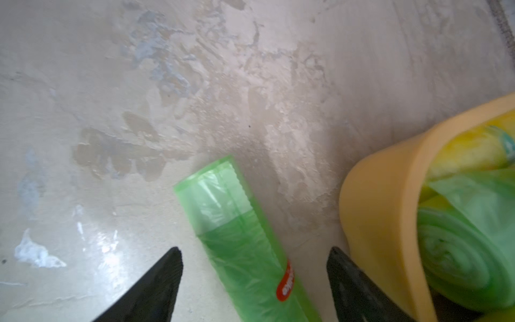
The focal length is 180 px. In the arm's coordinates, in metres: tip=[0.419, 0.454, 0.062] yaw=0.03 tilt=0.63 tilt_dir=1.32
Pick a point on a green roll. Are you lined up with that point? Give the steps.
Green roll: at (236, 237)
Going straight down, the gripper lands at: (251, 254)
Gap right in the image ≈ -0.009 m
Gap up in the image ≈ 0.009 m
Image right, in the arm's axes = (cos(yaw), sin(yaw)) = (cos(0.03), sin(0.03)) = (1.000, 0.030)
Image up, in the arm's axes = (-sin(yaw), cos(yaw)) = (-0.030, 1.000)
Move = gap right * image right + gap up * image up = -0.009 * (1.000, 0.030) + 0.009 * (-0.030, 1.000) = (-0.009, 0.009) m
Goal = tip + move = (0.419, 0.454) + (-0.009, 0.009) = (0.410, 0.463) m
Length of the move = sqrt((-0.009)^2 + 0.009^2) = 0.013 m
Lined up (within 0.02 m)? 0.013 < 0.02, so yes
